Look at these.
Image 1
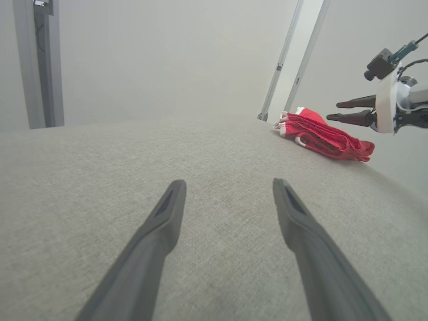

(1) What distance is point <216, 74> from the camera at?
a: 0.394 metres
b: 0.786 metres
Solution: b
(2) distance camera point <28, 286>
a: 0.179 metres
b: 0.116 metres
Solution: b
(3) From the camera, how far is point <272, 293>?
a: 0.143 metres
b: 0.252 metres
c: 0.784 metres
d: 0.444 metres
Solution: a
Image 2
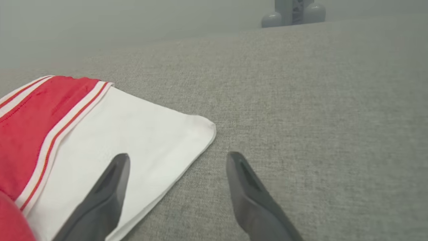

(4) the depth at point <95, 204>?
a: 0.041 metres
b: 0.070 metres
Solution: b
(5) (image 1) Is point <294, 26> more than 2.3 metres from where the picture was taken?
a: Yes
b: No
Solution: b
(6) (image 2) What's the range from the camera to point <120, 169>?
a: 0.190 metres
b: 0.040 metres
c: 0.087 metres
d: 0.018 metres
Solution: c
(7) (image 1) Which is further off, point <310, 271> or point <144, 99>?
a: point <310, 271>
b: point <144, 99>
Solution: b
